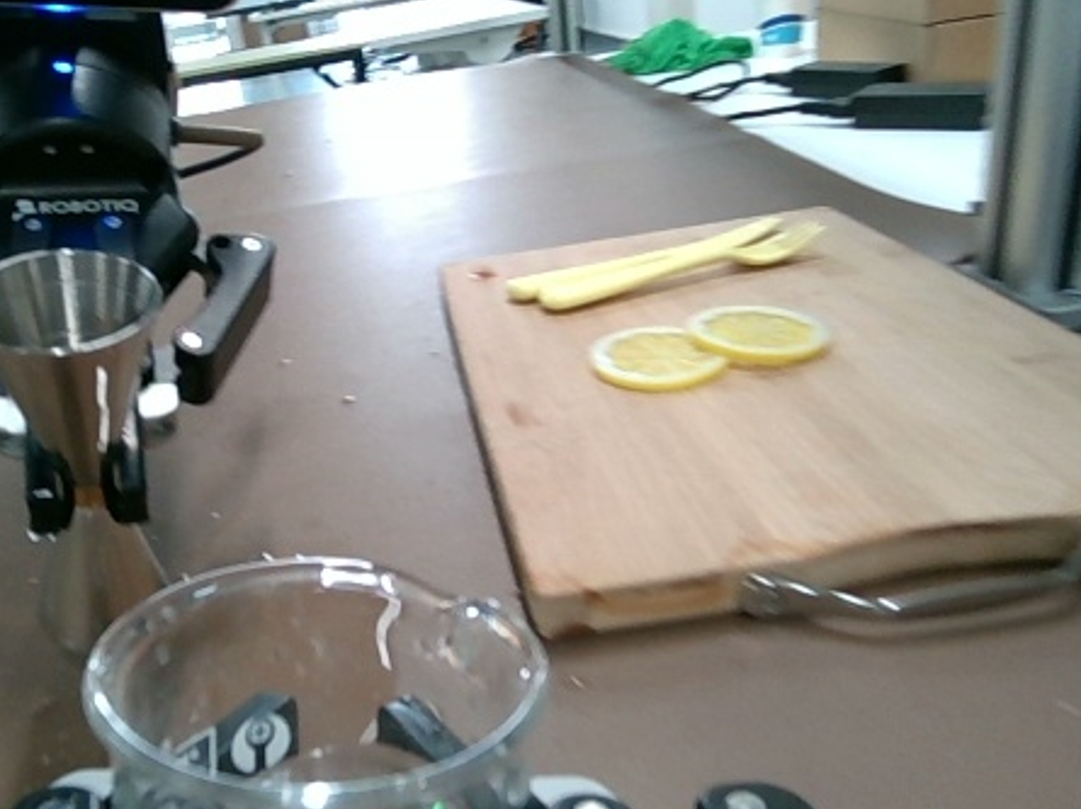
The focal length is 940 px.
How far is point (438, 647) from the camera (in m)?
0.149
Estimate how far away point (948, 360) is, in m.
0.371
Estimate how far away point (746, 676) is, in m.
0.260
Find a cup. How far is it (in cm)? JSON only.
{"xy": [312, 722], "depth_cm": 15.4}
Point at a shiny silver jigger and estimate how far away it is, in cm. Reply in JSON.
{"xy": [57, 321], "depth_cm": 25.2}
